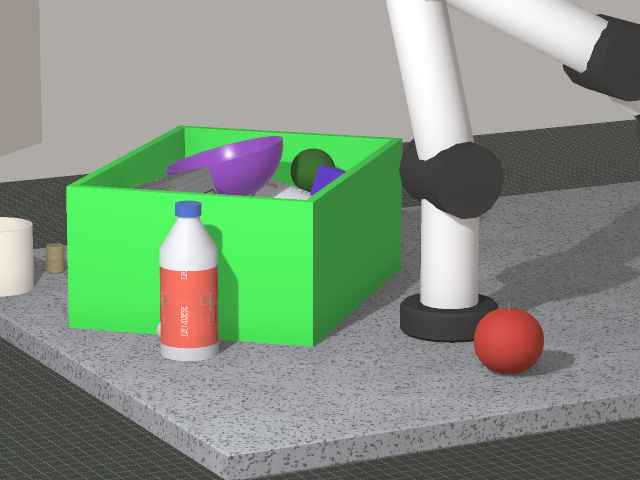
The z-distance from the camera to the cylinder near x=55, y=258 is 3.50 meters.
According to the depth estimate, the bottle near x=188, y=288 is 3.09 meters from the camera.
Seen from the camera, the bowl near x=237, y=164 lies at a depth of 3.32 meters.
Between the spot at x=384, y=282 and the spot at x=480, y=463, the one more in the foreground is the spot at x=384, y=282.
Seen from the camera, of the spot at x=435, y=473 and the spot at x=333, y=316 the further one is the spot at x=435, y=473.
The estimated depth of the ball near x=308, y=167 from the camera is 3.43 meters.
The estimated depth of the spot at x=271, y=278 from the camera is 3.16 meters.
